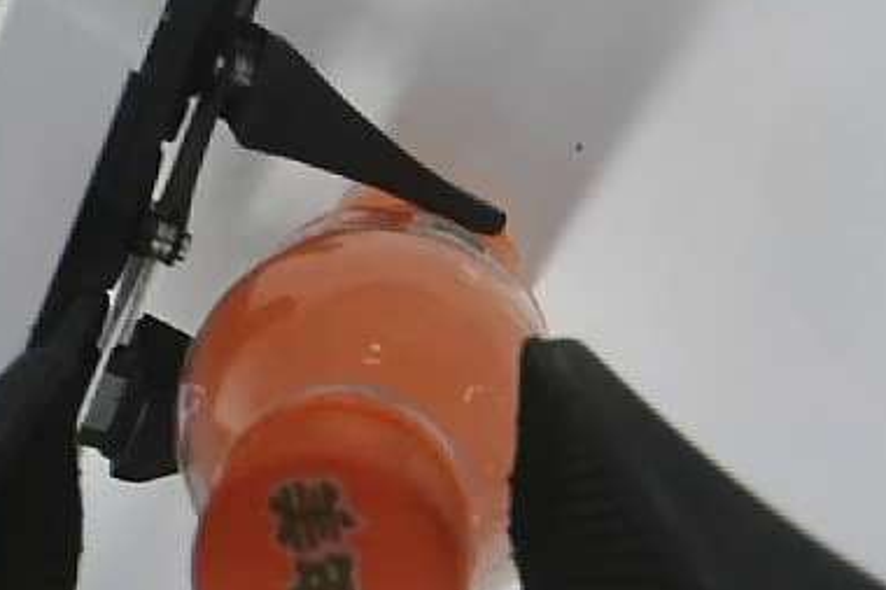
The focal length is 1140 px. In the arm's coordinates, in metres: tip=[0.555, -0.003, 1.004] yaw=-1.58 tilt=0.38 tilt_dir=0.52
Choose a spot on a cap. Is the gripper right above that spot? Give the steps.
Cap: at (327, 579)
Going straight down, the gripper lands at: (306, 420)
Offset right in the image ≈ 0.003 m
Offset up in the image ≈ -0.015 m
Image right, in the arm's axes = (cos(yaw), sin(yaw)) = (cos(-1.58), sin(-1.58)) = (-0.009, -1.000)
Image up, in the arm's axes = (-sin(yaw), cos(yaw)) = (1.000, -0.009)
Move = offset right · image right + offset up · image up = 0.003 · (-0.009, -1.000) + (-0.015) · (1.000, -0.009) = (-0.015, -0.003) m
New position = tip + move = (0.555, -0.003) + (-0.015, -0.003) = (0.540, -0.006) m
Distance to move = √((-0.015)² + (-0.003)²) = 0.015 m
Lined up (within 0.02 m)? 0.015 < 0.02, so yes
